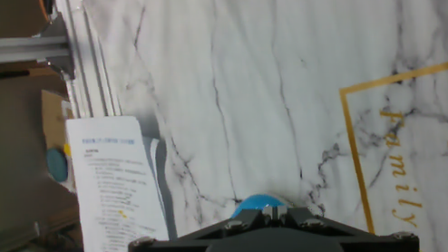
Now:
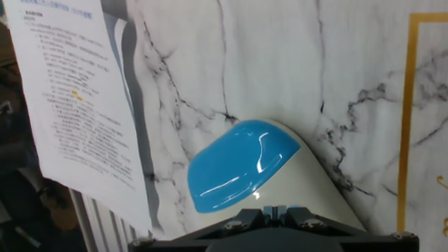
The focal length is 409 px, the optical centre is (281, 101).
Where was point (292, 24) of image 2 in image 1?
[269, 115]
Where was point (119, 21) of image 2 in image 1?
[153, 140]
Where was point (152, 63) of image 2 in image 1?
[178, 168]
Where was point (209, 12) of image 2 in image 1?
[215, 119]
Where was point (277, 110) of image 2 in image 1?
[271, 184]
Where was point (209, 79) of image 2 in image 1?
[219, 172]
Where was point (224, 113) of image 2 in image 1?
[233, 198]
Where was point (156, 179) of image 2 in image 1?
out of view
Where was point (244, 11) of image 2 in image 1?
[237, 112]
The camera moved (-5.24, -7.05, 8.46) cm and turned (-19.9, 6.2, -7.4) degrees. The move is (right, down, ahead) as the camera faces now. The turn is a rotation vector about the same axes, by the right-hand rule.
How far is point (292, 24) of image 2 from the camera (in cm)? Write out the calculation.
Match in image 1: (269, 115)
Lens distortion: small
Corrected for the turn = (269, 115) rotated by (19.9, -6.2, 7.4) degrees = (230, -37)
Shift in x = 230 − 292 = -62 px
Pixels from centre = 230 − 281 = -51 px
Depth = (focal length × move right − pixels from centre × move ahead) ÷ shift = (409 × (-5.24) − (-51) × 8.46) ÷ (-62) = (-2143.16 − (-431.46)) ÷ (-62) = -1711.7 ÷ (-62) = 27.6 cm
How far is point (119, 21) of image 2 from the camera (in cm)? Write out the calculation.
Match in image 1: (153, 140)
Lens distortion: small
Corrected for the turn = (153, 140) rotated by (19.9, -6.2, 7.4) degrees = (102, -27)
Shift in y = -27 − 21 = -48 px
Pixels from centre = -27 − 101 = -128 px
Depth = (focal length × move down − pixels from centre × move ahead) ÷ shift = (409 × (-7.05) − (-128) × 8.46) ÷ (-48) = (-2883.45 − (-1082.88)) ÷ (-48) = -1800.57 ÷ (-48) = 37.5 cm
